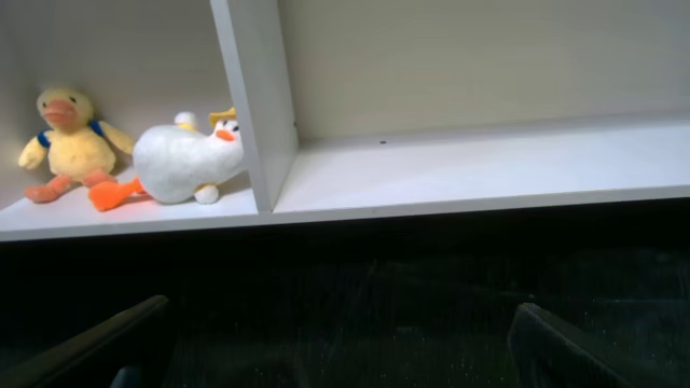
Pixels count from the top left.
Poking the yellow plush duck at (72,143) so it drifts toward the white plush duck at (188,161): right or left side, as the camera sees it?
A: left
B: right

A

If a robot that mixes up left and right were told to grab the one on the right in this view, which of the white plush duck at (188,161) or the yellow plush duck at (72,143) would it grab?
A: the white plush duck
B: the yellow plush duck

B

